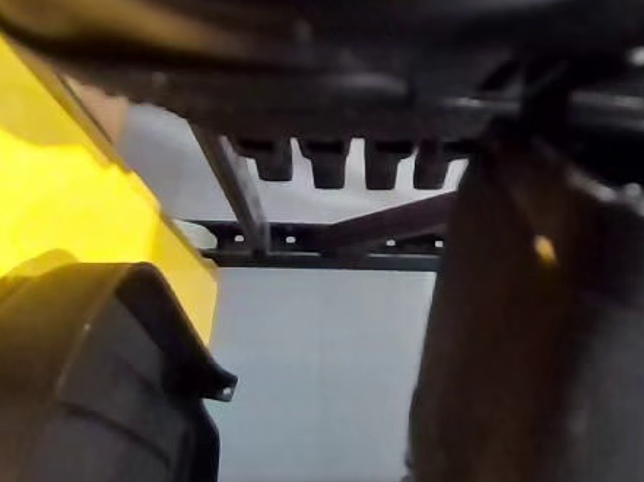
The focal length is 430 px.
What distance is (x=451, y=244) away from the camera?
6.7 cm

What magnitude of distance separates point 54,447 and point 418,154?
0.522 feet

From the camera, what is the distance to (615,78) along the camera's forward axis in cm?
4.7

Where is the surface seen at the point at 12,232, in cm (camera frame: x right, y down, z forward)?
(-12.4, -0.4, 18.8)

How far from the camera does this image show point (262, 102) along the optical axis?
5.8cm

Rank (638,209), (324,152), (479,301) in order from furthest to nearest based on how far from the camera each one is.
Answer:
(324,152) → (479,301) → (638,209)

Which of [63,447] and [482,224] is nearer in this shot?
[482,224]

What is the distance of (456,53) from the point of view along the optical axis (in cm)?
4.6

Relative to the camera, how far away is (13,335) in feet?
0.515

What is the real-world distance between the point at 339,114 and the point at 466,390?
0.139 ft

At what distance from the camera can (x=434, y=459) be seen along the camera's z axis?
0.071 m

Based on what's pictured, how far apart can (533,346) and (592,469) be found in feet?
0.046

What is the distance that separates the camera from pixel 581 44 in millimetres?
45

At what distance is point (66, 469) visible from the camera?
0.173m

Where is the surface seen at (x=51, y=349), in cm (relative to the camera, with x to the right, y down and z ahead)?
(-8.7, 3.5, 15.2)

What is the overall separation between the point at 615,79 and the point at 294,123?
0.138ft

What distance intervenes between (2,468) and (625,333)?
15.2 centimetres

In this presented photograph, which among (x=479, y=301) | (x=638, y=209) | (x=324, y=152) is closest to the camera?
(x=638, y=209)

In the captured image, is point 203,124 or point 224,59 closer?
point 224,59

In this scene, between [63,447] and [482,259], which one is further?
[63,447]

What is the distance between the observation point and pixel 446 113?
0.191ft

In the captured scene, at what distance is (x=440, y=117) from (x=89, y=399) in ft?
0.623

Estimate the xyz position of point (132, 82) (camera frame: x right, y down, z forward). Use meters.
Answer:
(-0.024, -0.020, 0.056)
